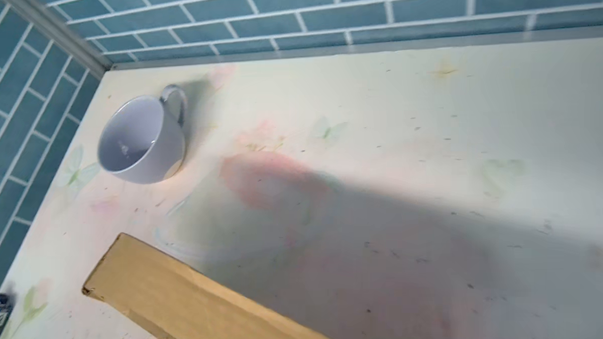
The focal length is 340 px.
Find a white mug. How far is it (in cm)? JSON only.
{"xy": [136, 122], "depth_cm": 51.3}
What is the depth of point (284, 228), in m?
0.414
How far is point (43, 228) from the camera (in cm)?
61.1
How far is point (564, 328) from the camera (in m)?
0.277
